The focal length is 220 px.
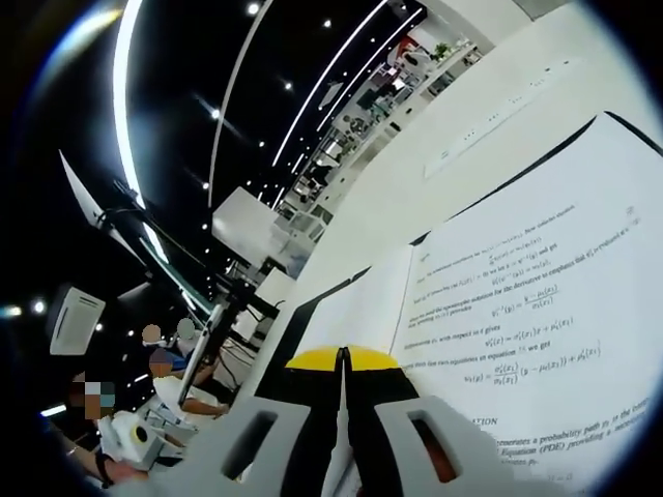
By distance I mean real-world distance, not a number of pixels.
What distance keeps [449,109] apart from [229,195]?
16.622 ft

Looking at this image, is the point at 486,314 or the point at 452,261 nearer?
the point at 486,314

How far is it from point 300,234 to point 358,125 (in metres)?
3.516

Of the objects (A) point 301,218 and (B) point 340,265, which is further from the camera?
(A) point 301,218

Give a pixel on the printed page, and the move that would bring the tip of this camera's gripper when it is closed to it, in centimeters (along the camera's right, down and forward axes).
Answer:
[519, 301], offset (7.0, -4.2, -5.9)

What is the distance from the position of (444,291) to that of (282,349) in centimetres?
29.8

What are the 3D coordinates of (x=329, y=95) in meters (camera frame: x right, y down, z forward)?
(-0.286, -4.369, 4.930)

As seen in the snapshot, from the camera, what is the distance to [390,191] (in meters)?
0.374

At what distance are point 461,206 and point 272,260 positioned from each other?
4.402 meters

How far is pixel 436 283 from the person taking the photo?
12.2cm

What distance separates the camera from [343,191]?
255.0cm

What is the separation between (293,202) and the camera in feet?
17.157

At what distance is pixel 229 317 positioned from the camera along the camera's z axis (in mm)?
454

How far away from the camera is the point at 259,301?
572 mm

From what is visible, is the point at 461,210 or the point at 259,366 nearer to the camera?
the point at 461,210

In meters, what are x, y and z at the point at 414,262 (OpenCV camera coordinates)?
(0.056, 0.007, 0.157)

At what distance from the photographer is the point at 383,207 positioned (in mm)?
340

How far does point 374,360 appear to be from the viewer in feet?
0.301
